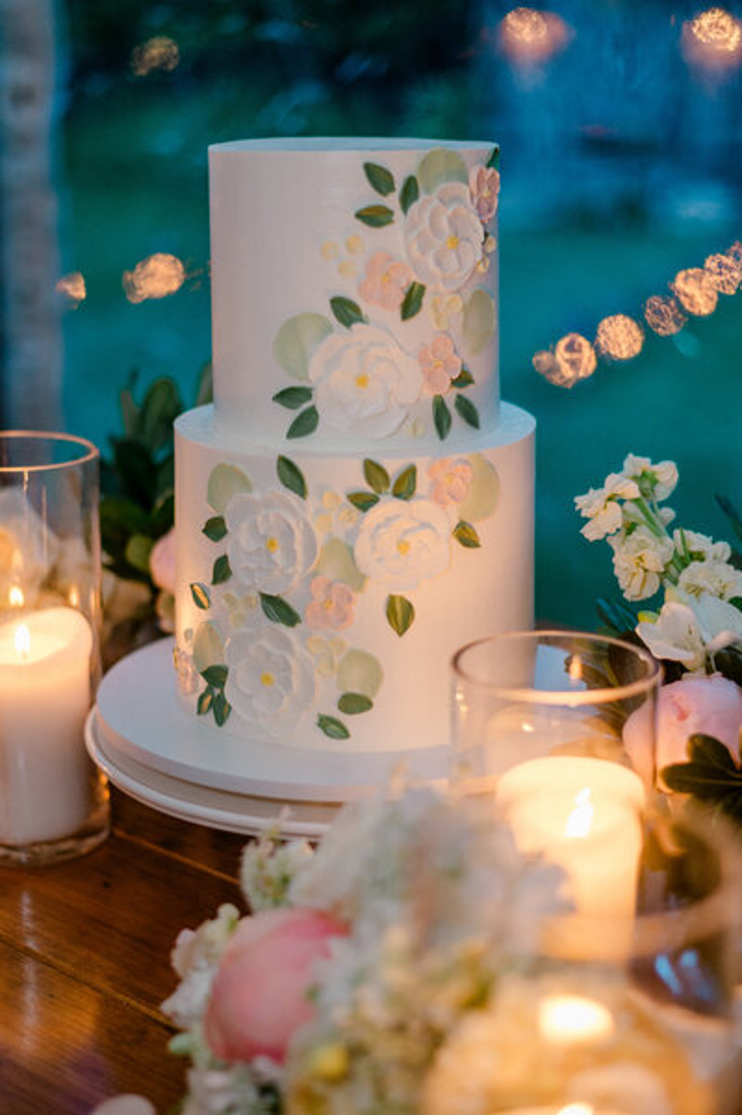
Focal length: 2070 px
I want to know how far the glass votive holder at (550, 711) is from the camera. I need it in cm. A rough figure will do. Reply in plain English. I'd say 98 cm.
Find the depth of the white cake stand. I need it in cm. A rough figure will do. Reply in plain English. It's roughly 121 cm from the lens.
Calculate the distance from the cake bottom tier at (345, 583) to the two-tier wedding cake at (349, 446). I need it in cm. A rough figure will do. Reply in plain English. Close to 8 cm.
Is the two-tier wedding cake at (349, 446) nearer the camera than the white wax candle at (583, 837), or is it the reverse? Reply in plain English. The white wax candle is nearer.
